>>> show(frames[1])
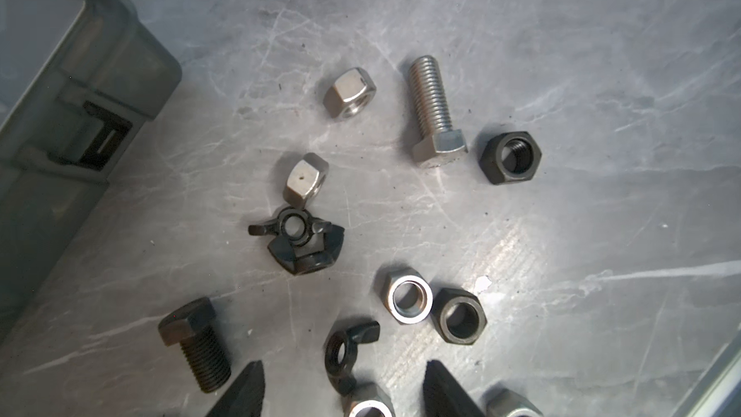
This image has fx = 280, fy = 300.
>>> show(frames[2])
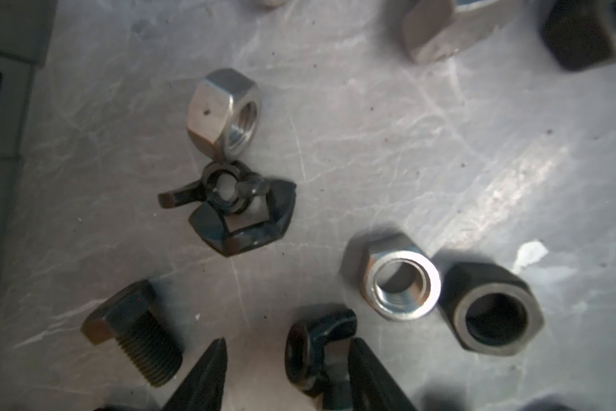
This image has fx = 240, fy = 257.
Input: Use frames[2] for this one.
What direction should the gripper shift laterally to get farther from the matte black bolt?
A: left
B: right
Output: B
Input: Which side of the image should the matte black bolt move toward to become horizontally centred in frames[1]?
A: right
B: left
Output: A
